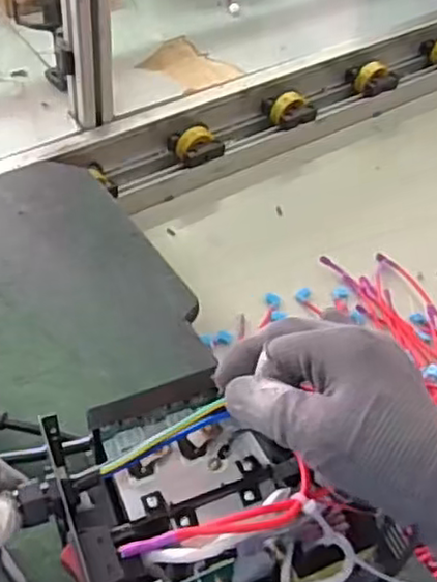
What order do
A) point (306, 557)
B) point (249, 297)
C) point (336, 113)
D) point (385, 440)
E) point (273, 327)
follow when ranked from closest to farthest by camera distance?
point (385, 440) → point (273, 327) → point (306, 557) → point (249, 297) → point (336, 113)

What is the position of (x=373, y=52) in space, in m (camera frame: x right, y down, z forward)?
(0.217, -0.336, 0.994)

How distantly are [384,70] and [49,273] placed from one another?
1.889 feet

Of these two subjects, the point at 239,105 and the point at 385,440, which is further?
the point at 239,105

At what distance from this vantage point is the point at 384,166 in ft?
3.119

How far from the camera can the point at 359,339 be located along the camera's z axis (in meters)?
0.342

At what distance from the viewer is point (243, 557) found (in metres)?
0.449

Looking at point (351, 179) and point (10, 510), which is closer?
point (10, 510)

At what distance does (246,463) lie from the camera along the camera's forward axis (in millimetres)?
405

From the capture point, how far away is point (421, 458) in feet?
1.029

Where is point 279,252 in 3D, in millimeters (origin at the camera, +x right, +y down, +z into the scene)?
(70, -46, 826)

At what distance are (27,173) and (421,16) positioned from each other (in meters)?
0.660

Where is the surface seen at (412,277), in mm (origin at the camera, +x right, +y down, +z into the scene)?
(218, -16, 808)

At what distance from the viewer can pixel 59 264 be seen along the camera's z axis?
668 mm

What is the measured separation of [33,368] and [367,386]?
0.351 meters

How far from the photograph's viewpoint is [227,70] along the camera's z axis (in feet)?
3.002

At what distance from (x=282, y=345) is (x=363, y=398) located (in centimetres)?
5.3

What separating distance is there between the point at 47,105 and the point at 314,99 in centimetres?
36.3

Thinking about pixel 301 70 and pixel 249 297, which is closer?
pixel 249 297

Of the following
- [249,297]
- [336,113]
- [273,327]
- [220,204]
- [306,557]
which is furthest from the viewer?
[336,113]

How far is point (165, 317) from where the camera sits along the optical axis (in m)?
0.638

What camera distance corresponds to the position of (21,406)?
56.9 centimetres
